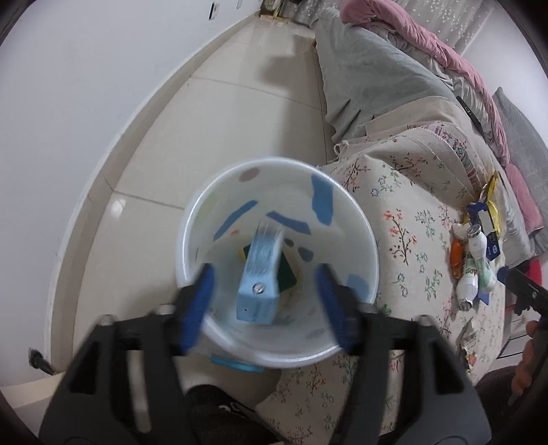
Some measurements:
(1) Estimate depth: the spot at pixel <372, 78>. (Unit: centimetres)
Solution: 40.3
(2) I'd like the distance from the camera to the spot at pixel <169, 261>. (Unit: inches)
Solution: 16.4
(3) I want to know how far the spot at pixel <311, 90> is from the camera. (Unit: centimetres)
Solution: 87.1
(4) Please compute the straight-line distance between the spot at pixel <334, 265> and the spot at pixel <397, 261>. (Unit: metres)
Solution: 0.084
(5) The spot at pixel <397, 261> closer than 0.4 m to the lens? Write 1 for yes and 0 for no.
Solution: 1
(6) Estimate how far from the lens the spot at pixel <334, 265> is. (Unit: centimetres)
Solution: 24.2
